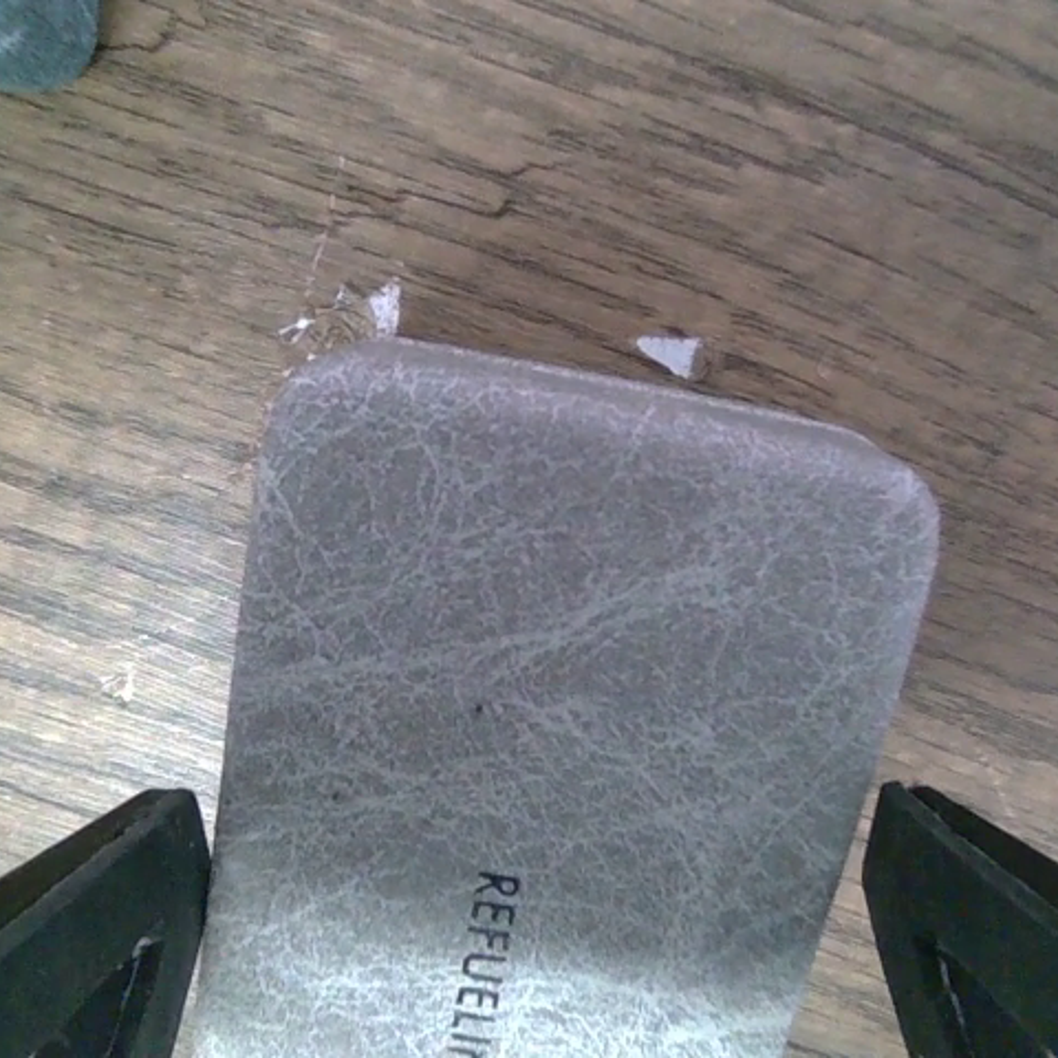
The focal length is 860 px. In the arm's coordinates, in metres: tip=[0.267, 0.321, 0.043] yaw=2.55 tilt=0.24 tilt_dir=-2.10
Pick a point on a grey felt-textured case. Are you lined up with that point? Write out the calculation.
Grey felt-textured case: pixel (578, 627)
Where the gripper would land: (536, 839)
Gap right in the picture ≈ 0.004 m
Gap up in the picture ≈ 0.027 m
Picture right, in the arm's axes = (cos(yaw), sin(yaw)) = (cos(2.55), sin(2.55)) = (-0.830, 0.558)
Picture up, in the arm's axes = (-sin(yaw), cos(yaw)) = (-0.558, -0.830)
Move = gap right × picture right + gap up × picture up = 0.004 × (-0.830, 0.558) + 0.027 × (-0.558, -0.830) = (-0.018, -0.020) m
New position = tip + move = (0.267, 0.321) + (-0.018, -0.020) = (0.249, 0.301) m
Length of the move = √((-0.018)² + (-0.020)²) = 0.027 m
Lined up (within 0.02 m)? 0.027 ≥ 0.02, so no
